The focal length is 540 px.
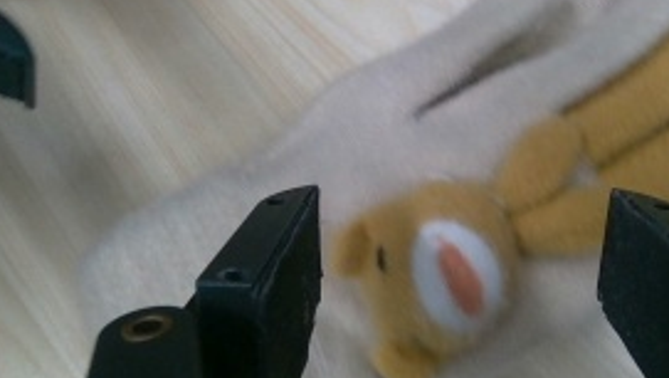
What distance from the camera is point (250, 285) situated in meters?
0.068

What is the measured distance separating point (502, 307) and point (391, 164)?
0.046m

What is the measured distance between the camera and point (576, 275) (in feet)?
0.435

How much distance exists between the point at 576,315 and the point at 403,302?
5.4cm

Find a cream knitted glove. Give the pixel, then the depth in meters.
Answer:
[381, 137], 0.144 meters

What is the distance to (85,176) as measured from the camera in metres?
0.203

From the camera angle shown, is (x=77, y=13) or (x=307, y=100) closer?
(x=307, y=100)

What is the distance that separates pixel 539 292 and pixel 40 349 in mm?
160

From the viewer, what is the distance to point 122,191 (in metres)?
0.198

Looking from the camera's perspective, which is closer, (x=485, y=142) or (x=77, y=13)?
(x=485, y=142)

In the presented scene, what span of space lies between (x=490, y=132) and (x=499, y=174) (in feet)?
0.049

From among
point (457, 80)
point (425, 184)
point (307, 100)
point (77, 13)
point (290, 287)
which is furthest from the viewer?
point (77, 13)

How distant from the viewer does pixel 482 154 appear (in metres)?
0.136

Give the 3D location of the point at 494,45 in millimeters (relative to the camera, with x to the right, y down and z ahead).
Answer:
(47, -42, 151)

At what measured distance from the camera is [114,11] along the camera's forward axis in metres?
0.218

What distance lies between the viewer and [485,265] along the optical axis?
0.371ft

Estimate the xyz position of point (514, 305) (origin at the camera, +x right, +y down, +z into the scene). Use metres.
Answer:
(0.046, 0.030, 0.132)

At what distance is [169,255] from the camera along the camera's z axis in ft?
0.490
